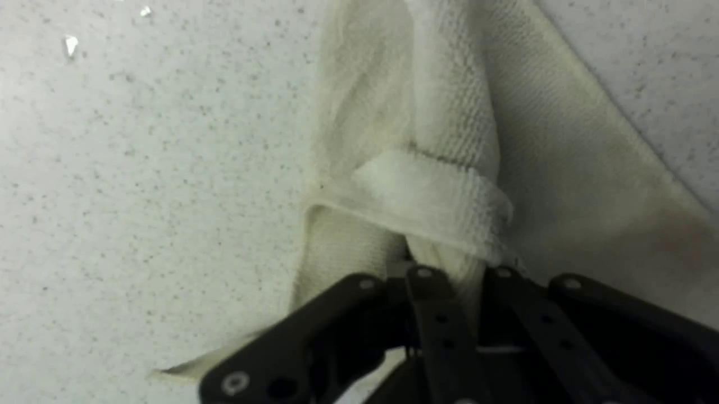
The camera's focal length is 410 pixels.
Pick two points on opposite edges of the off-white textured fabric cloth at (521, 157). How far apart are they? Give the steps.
Physical size ~ 13.8 cm
Endpoints: (310, 147), (663, 165)
Apparent size = sqrt((663 - 310)**2 + (165 - 147)**2) = 353 px
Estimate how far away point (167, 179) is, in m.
0.178
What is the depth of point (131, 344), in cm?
21.1
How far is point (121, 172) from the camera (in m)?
0.179
